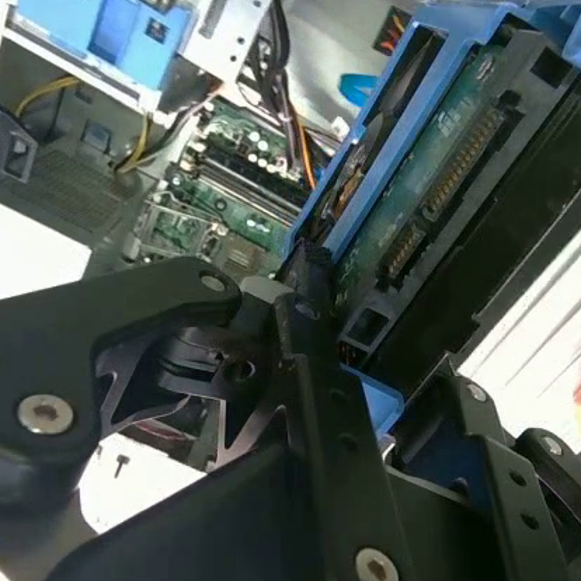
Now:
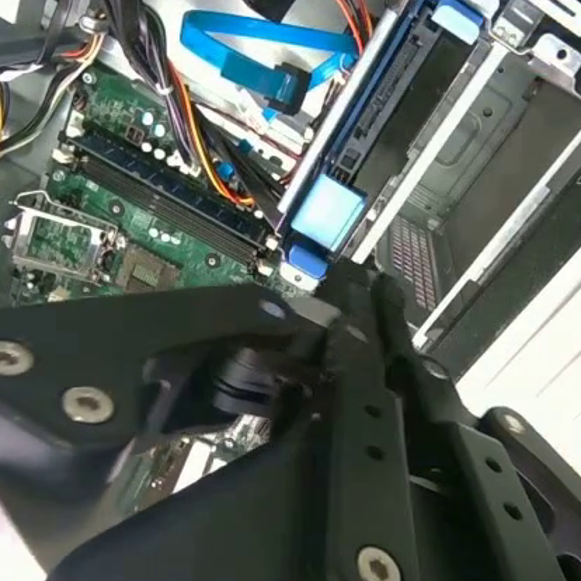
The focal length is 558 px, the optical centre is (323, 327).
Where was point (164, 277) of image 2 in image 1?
[255, 258]
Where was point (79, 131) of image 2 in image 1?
[203, 146]
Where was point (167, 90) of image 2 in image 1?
[289, 118]
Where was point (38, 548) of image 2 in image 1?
on the gripper
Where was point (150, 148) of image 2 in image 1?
[256, 158]
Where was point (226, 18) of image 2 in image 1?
[355, 77]
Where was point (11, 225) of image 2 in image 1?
[142, 218]
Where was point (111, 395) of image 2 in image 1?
on the gripper
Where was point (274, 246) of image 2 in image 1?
hidden
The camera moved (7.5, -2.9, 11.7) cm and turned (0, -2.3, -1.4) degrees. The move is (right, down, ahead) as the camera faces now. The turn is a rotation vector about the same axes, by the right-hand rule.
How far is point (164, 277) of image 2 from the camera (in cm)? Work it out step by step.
Same point in image 1: (255, 258)
Lens distortion: small
With the camera's turn undone = (255, 258) rotated by (0, 2.3, 1.4) degrees = (279, 257)
Disparity in x = 279 − 164 = 115 px
Pixels from centre = 279 − 323 = -44 px
Depth = (focal length × move right − pixels from centre × move ahead) / disparity = (558 × 7.5 − (-44) × 11.7) / 115 = (4185 − (-514.8)) / 115 = 4699.8 / 115 = 40.9 cm
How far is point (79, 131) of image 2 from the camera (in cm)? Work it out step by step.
Same point in image 1: (203, 146)
Lens distortion: small
With the camera's turn undone = (203, 146) rotated by (0, 2.3, 1.4) degrees = (231, 145)
Disparity in x = 231 − 79 = 152 px
Pixels from centre = 231 − 323 = -92 px
Depth = (focal length × move right − pixels from centre × move ahead) / disparity = (558 × 7.5 − (-92) × 11.7) / 152 = (4185 − (-1076.4)) / 152 = 5261.4 / 152 = 34.6 cm
